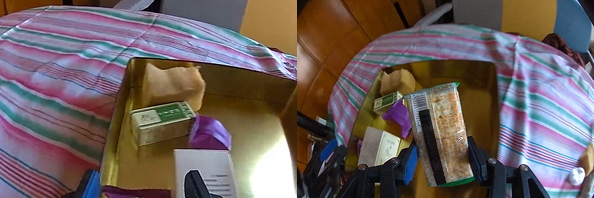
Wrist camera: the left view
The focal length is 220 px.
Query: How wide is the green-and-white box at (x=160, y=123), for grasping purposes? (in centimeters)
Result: roughly 4.0 centimeters
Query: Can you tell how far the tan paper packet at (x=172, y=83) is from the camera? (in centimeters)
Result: Depth: 26.2 centimeters.
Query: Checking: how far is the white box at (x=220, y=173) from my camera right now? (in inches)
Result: About 6.5 inches.
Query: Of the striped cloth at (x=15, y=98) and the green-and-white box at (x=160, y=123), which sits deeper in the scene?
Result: Probably the striped cloth.
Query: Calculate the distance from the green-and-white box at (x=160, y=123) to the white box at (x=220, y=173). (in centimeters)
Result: Looks like 9.2 centimeters.
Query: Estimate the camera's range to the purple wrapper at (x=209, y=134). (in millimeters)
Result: Roughly 213 millimeters from the viewpoint.
